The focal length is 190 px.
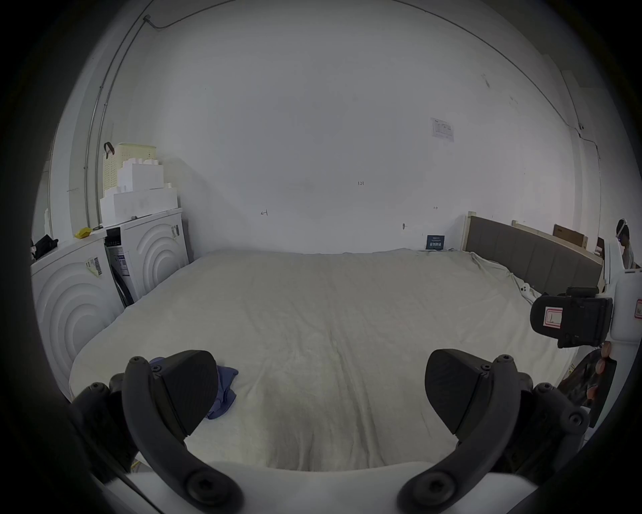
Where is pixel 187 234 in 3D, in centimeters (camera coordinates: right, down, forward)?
(-104.6, -18.4, 123.9)

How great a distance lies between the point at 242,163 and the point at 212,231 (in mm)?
536

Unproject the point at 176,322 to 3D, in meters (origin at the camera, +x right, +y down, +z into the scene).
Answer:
(-0.489, 0.218, 0.494)

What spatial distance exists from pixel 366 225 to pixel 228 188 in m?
0.995

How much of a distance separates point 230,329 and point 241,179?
1014 mm

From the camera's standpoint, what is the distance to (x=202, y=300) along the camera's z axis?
63.0 cm

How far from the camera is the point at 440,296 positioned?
2.255ft

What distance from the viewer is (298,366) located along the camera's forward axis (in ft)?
1.332

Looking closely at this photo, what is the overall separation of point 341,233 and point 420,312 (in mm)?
813

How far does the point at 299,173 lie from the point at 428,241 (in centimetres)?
109.6

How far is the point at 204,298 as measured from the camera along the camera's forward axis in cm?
64.8

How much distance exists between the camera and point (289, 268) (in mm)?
972

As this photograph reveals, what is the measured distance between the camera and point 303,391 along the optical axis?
0.341 m

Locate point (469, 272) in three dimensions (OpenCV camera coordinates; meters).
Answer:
(0.851, 0.084, 0.874)

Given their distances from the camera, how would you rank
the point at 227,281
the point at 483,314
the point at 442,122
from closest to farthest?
the point at 483,314
the point at 227,281
the point at 442,122

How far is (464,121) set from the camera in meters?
1.012

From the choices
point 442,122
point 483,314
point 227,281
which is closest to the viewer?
point 483,314

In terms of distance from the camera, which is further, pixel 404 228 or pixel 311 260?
pixel 404 228

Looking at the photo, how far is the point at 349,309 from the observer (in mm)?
635

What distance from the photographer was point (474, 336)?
0.448 metres

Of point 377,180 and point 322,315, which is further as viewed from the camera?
point 377,180

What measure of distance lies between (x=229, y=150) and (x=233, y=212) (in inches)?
17.47
